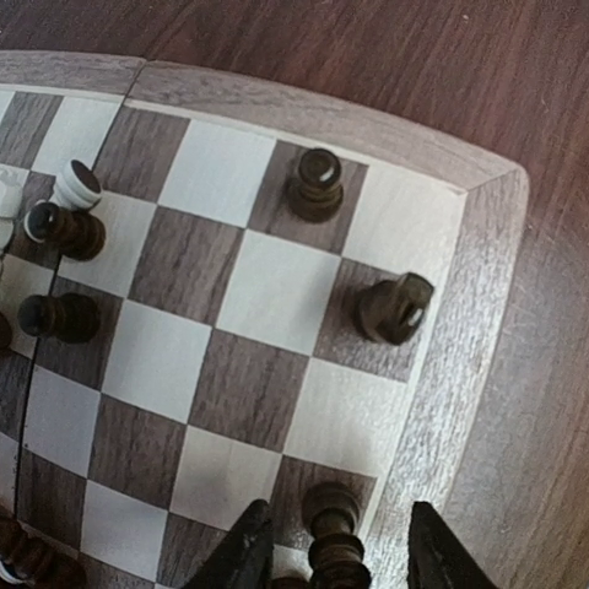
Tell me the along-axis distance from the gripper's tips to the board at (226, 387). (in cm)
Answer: Close to 3.3 cm.
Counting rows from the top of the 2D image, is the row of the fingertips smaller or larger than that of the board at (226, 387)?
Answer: The row number is larger for the fingertips.
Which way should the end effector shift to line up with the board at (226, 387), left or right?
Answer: My answer: left.
